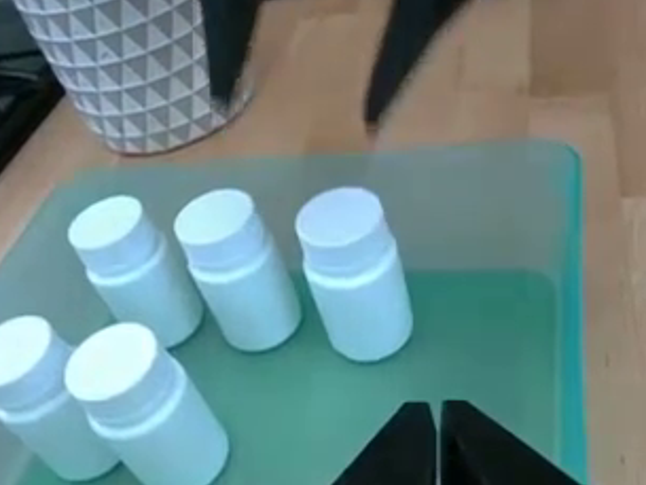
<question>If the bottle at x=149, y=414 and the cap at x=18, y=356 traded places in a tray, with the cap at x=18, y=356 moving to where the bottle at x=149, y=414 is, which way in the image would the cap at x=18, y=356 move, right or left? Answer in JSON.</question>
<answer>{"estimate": "right"}</answer>
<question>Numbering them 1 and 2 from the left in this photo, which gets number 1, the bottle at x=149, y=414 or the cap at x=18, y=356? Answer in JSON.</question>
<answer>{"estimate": "the cap"}</answer>
